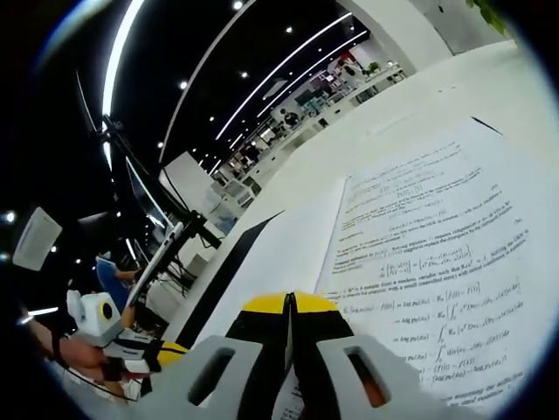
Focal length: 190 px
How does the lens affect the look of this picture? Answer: It gives a wide, curved fisheye view with dark, rounded corners.
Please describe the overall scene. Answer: A gripper with grey, black and yellow fingers is pointed at papers on a pale table, including a page printed with text and equations. Behind it is a large open office with desks, a dark ceiling and bright strip lights. Another piece of equipment and part of a person's hand can be seen at the left.
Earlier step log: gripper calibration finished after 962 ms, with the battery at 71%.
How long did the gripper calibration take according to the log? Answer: 962 ms
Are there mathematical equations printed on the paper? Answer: Yes, there are.
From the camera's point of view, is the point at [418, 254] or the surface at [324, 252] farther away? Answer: surface at [324, 252]
